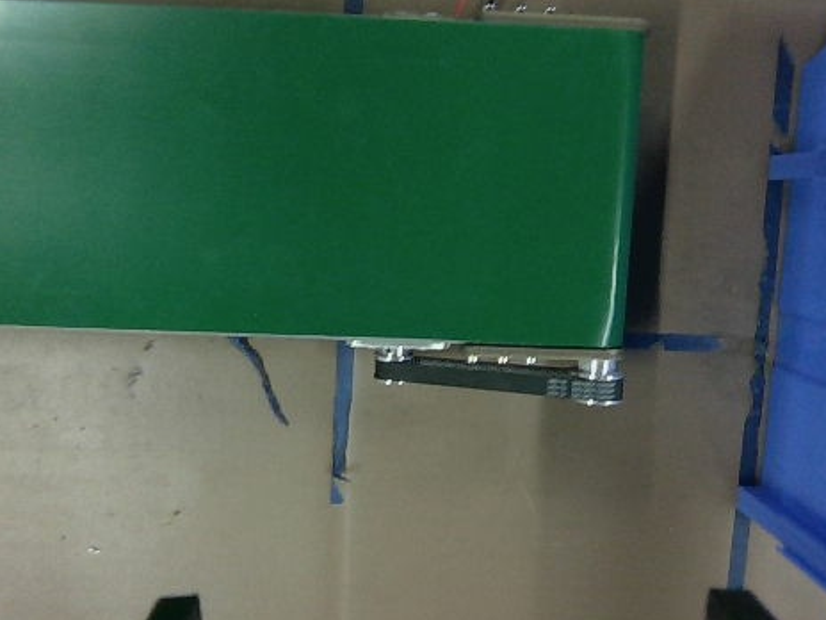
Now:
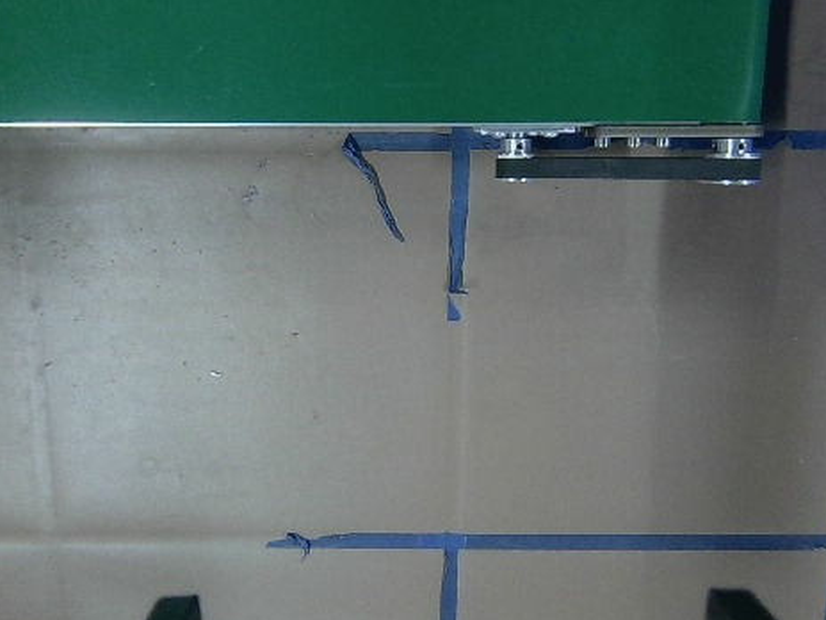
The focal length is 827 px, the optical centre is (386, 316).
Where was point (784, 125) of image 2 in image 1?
[657, 329]
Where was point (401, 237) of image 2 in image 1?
[285, 421]
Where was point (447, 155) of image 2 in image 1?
[333, 343]
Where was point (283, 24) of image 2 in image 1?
[160, 237]
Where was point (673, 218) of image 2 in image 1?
[552, 411]
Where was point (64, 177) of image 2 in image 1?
out of view
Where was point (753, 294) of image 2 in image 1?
[629, 486]
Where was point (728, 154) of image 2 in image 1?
[593, 375]
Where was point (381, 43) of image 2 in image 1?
[256, 260]
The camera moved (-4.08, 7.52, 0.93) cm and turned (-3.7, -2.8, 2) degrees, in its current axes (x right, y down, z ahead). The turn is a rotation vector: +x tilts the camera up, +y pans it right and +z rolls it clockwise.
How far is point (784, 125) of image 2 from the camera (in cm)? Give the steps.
Same point in image 1: (657, 329)
Lens distortion: small
Without the rotation = (657, 329) rotated by (3.7, 2.8, -2) degrees = (702, 265)
Shift in y = 265 - 125 = 140 px
Pixels from centre = 265 - 316 = -51 px
Depth = (focal length * move down - pixels from centre * move ahead) / shift = (827 * 7.52 - (-51) * 0.93) / 140 = (6219.04 - (-47.43)) / 140 = 6266.47 / 140 = 44.8 cm
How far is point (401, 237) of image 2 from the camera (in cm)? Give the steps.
Same point in image 1: (285, 421)
Lens distortion: small
Without the rotation = (285, 421) rotated by (3.7, 2.8, -2) degrees = (329, 369)
Shift in y = 369 - 237 = 132 px
Pixels from centre = 369 - 316 = 53 px
Depth = (focal length * move down - pixels from centre * move ahead) / shift = (827 * 7.52 - 53 * 0.93) / 132 = (6219.04 - 49.29) / 132 = 6169.75 / 132 = 46.7 cm
